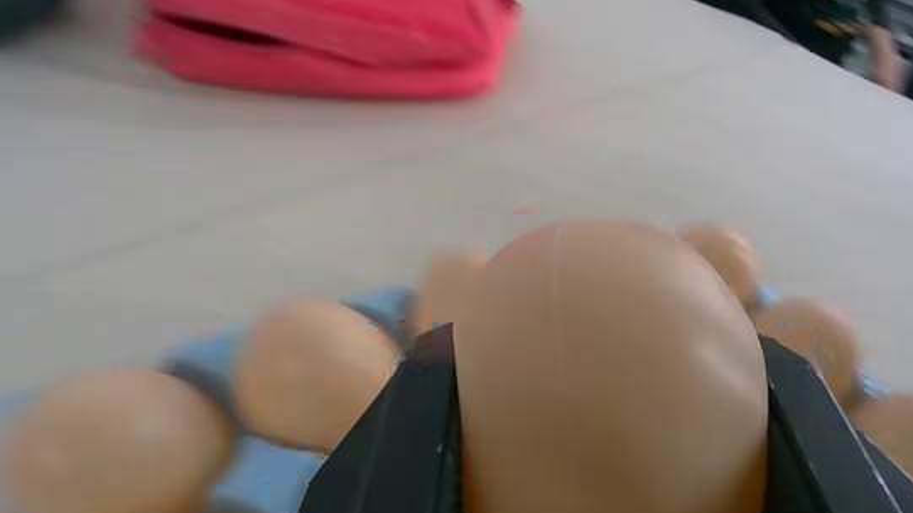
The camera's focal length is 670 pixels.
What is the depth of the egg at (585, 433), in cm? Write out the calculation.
Real size ≈ 3.2 cm
Edge pixels: (463, 440), (765, 423)
Apparent size = sqrt((765 - 463)^2 + (440 - 423)^2) = 302 px
Distance = focal length * real size / apparent size = 670 * 3.2 / 302 = 7.1 cm
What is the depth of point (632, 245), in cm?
7.7
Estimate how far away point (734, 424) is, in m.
0.068
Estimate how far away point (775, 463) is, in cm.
7.0
